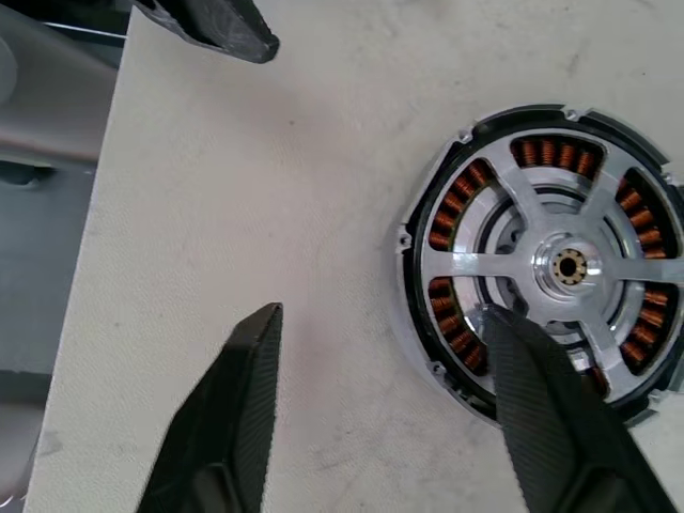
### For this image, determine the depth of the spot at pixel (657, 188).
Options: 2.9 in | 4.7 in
4.7 in

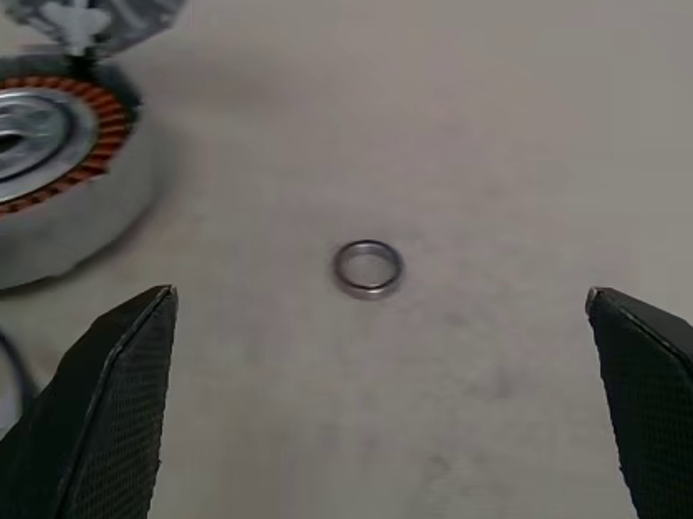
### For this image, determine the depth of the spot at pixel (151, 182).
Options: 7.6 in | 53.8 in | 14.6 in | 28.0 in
7.6 in

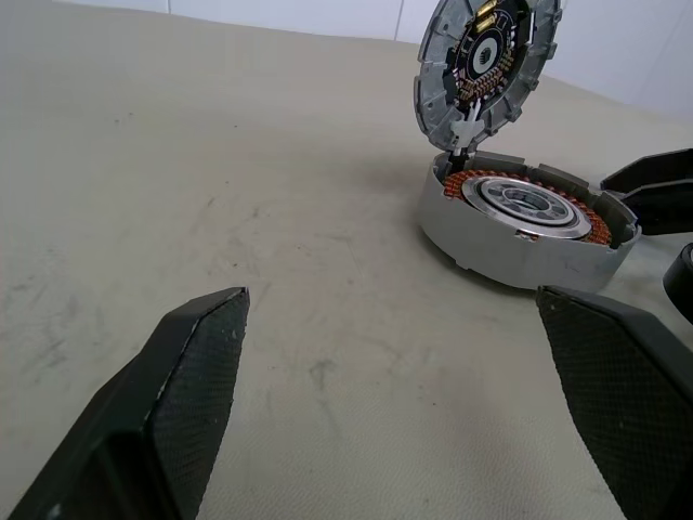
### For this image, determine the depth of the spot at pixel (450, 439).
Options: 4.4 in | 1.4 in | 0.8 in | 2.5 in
4.4 in

